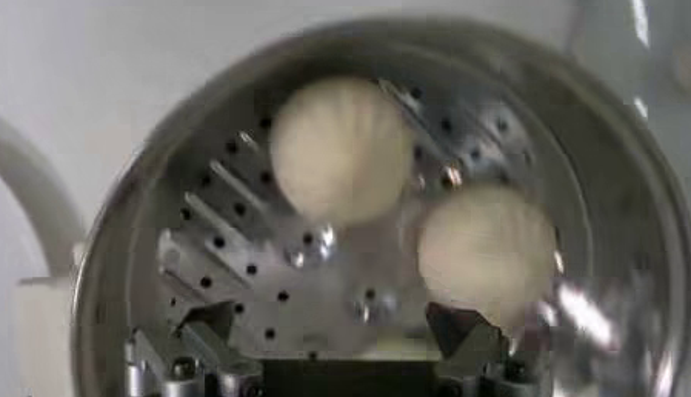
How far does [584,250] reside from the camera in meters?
0.321

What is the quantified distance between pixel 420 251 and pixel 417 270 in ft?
0.062

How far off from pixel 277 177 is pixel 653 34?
38.9 centimetres

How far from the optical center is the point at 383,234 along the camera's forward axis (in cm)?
30.0

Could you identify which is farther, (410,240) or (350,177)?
(410,240)

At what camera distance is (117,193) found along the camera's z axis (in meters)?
0.198

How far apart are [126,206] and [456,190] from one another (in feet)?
0.591

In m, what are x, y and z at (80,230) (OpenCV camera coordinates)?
(-0.224, 0.027, 0.410)

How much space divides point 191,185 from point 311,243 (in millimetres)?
76

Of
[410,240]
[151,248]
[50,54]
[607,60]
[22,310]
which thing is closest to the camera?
[22,310]

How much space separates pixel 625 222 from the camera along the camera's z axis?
0.285 meters

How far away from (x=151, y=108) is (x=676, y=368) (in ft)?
1.272

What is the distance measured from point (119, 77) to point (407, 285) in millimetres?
279

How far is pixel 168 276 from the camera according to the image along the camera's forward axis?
28.3 cm

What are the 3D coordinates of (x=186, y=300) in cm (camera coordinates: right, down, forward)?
(-9.3, 5.9, 28.8)

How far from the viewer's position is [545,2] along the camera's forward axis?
439mm

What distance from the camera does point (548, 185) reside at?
1.021 feet

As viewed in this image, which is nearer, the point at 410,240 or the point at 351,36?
the point at 351,36

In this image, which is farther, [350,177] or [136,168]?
[350,177]

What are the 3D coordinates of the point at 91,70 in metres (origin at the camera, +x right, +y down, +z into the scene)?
(-0.205, -0.103, 0.388)

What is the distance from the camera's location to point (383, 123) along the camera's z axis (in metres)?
0.248

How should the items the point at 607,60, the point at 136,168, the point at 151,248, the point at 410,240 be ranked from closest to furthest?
the point at 136,168
the point at 151,248
the point at 410,240
the point at 607,60

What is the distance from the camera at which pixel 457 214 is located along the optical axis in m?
0.281
